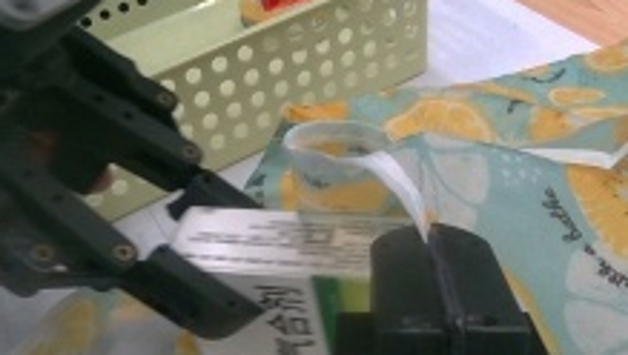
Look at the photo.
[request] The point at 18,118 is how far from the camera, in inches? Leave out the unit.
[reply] 7.4
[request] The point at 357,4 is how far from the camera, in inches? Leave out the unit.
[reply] 14.2
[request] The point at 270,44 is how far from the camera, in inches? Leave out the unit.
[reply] 13.8
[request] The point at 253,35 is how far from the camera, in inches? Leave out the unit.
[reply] 13.3
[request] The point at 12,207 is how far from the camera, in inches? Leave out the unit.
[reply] 6.9
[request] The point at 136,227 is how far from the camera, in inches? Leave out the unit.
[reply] 14.4
